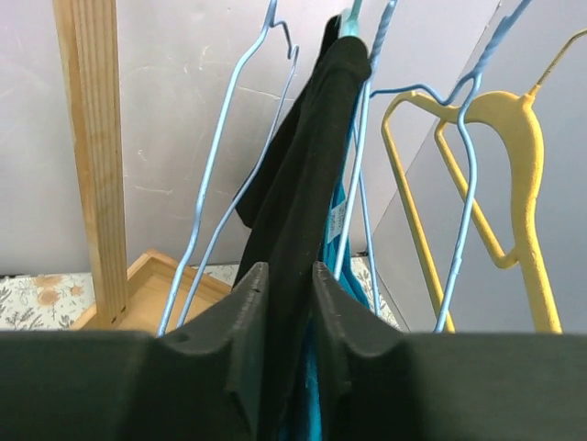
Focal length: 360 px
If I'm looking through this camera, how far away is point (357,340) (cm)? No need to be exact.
Somewhere near 7 centimeters.
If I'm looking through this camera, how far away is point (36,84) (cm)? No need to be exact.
Somewhere near 44 centimeters.
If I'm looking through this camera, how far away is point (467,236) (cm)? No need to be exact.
Somewhere near 60 centimeters.
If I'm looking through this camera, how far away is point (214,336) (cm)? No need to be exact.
Somewhere near 8 centimeters.
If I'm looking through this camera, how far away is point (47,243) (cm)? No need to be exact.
Somewhere near 59 centimeters.
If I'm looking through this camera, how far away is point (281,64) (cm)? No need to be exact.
Somewhere near 50 centimeters.
